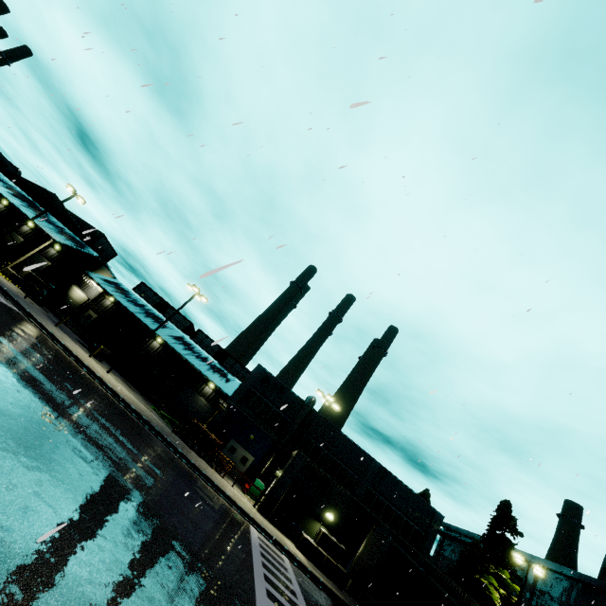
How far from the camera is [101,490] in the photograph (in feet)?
24.6

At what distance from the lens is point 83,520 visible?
5918 mm

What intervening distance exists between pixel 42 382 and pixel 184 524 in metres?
7.34

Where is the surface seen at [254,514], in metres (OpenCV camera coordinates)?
(-3.17, 13.76, 19.70)

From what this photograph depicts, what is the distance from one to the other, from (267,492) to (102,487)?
60.7 feet

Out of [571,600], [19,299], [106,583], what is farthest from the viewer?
[571,600]

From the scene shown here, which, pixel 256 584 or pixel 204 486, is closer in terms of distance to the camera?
pixel 256 584

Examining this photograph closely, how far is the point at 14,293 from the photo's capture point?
23.9 metres

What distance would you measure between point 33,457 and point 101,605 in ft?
11.8

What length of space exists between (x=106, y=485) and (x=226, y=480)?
1979 cm

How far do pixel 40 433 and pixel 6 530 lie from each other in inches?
162

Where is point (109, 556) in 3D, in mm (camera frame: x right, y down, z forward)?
(-3560, 4656, 5570)

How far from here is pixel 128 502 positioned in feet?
26.5

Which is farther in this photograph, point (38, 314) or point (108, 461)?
point (38, 314)

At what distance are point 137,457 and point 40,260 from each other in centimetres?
3725

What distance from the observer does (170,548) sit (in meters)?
7.65

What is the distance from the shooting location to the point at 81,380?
1670cm

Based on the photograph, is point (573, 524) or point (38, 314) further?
point (573, 524)

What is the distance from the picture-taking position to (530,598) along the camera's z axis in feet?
124

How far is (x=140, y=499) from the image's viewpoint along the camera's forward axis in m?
8.84

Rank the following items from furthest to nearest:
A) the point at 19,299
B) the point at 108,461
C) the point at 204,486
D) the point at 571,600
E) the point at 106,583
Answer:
the point at 571,600, the point at 19,299, the point at 204,486, the point at 108,461, the point at 106,583

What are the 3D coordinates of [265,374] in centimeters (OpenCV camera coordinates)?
(-424, 810, 3431)

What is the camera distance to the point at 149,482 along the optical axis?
35.0 ft
